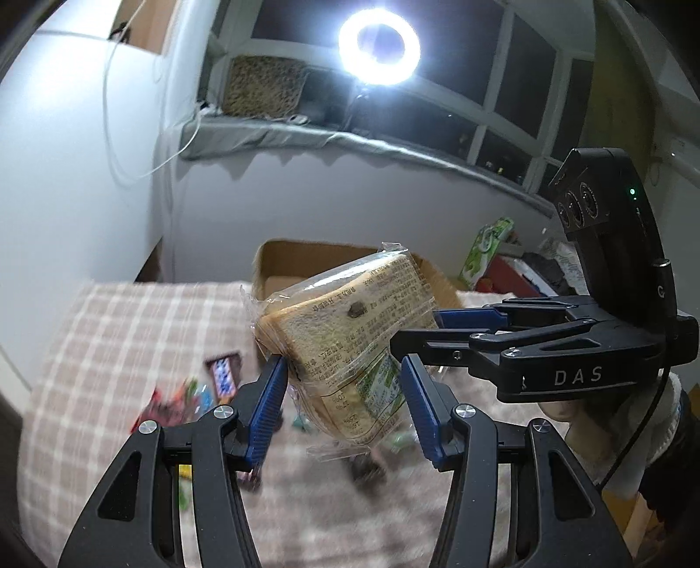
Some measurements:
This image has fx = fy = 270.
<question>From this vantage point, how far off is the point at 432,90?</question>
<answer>118.1 cm</answer>
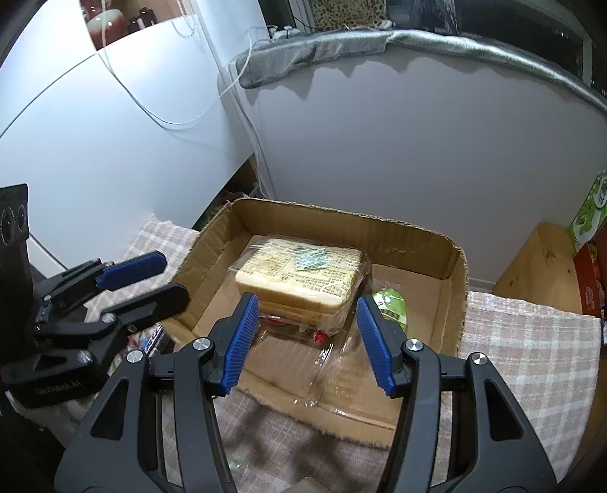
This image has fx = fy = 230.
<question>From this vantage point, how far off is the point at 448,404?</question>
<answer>14.0 cm</answer>
